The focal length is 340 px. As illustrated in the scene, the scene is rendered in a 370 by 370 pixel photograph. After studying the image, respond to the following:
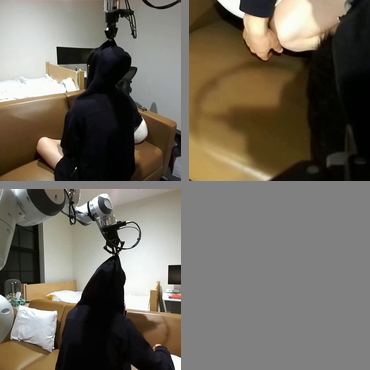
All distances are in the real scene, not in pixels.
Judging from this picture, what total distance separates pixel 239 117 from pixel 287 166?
158 millimetres

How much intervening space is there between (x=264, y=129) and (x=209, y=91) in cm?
16.1

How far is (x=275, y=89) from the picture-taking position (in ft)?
2.746

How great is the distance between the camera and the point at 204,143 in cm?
74.7

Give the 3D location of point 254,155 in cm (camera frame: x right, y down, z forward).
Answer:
(-5.4, 14.3, 73.5)

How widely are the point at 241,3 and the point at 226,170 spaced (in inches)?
14.20

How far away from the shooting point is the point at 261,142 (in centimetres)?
74.9

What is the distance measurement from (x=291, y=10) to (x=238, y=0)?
0.120m

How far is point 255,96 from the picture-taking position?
816mm

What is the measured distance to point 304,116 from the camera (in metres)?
0.797

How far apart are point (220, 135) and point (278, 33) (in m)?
0.270

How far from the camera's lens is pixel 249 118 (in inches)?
30.69

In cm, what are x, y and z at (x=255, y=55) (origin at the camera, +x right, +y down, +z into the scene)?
(-6.4, -9.2, 91.0)

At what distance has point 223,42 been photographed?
36.73 inches

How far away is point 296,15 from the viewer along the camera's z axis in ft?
2.557

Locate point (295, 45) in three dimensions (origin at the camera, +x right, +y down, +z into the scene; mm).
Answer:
(41, -109, 839)

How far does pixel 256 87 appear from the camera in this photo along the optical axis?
2.731ft
